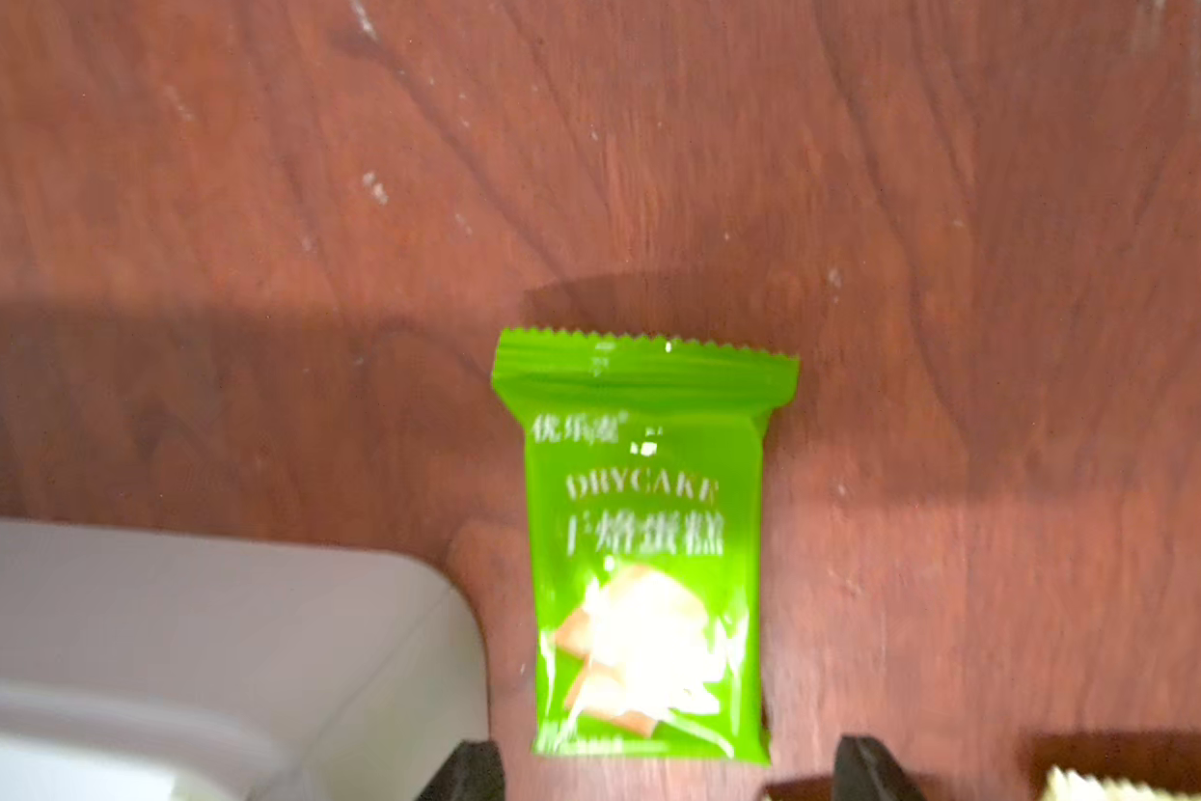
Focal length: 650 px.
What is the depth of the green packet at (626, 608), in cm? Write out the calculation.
True size ≈ 7.6 cm
Opposite edges: (615, 756), (647, 338)
Apparent size = √((647 − 615)² + (756 − 338)²) = 419 px
Depth = focal length × true size ÷ apparent size = 650 × 7.6 ÷ 419 = 11.8 cm
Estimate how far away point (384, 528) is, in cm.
14.0
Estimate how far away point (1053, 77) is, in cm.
11.0
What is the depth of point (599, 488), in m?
0.12
